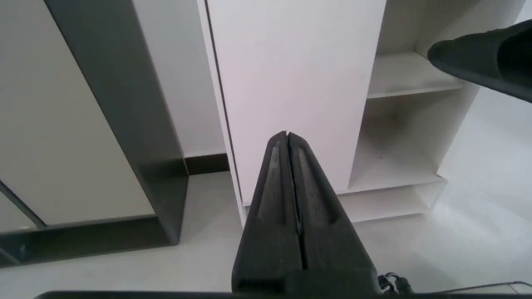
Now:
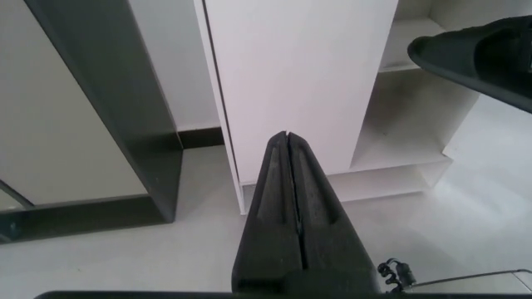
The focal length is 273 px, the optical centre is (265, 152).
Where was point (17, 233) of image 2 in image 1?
[27, 255]
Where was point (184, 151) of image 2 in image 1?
[190, 177]
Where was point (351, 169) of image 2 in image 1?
[349, 190]
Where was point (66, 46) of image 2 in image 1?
[94, 76]
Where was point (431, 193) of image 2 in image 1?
[430, 214]
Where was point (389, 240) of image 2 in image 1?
[391, 261]
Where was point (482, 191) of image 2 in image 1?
[481, 212]
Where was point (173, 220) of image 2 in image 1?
[178, 242]
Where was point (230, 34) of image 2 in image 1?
[234, 64]
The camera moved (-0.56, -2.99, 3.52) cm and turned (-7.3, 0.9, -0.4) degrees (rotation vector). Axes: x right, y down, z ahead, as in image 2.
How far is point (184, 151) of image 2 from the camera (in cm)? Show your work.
In image 1: (190, 177)
Lens distortion: small
Without the rotation = (190, 177) rotated by (7.3, -0.9, 0.4) degrees = (186, 142)
Parallax in y = 142 - 151 = -9 px, too small to triangulate
Estimated depth: about 85.0 cm
